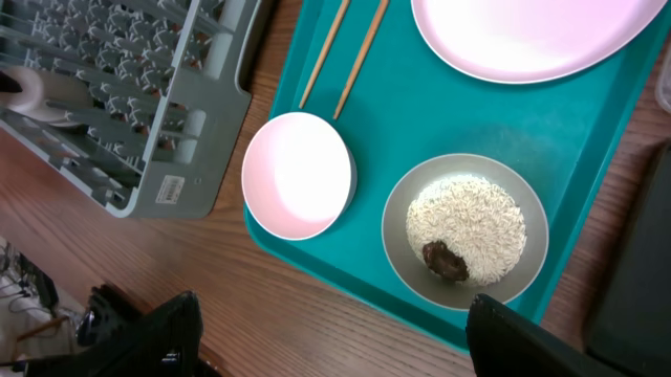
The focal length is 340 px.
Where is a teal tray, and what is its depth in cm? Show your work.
Position in the image: (423, 113)
Edge pixels: (325, 65), (595, 192)
Size in pixels = sqrt((595 - 325)^2 + (192 - 65)^2) = 298 px
Actual size ≈ 26.4 cm
Distance = focal length * actual size / size in pixels = 340 * 26.4 / 298 = 30.1 cm
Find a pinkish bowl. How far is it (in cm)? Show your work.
Position in the image: (299, 169)
Edge pixels: (255, 135), (337, 216)
Size in pixels = sqrt((337 - 255)^2 + (216 - 135)^2) = 115 px
Actual size ≈ 11.4 cm
Distance = focal length * actual size / size in pixels = 340 * 11.4 / 115 = 33.7 cm
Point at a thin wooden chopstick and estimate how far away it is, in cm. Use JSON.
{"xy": [375, 22], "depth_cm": 33.2}
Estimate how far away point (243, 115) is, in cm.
40.4
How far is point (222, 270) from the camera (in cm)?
41.9
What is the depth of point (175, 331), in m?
0.08
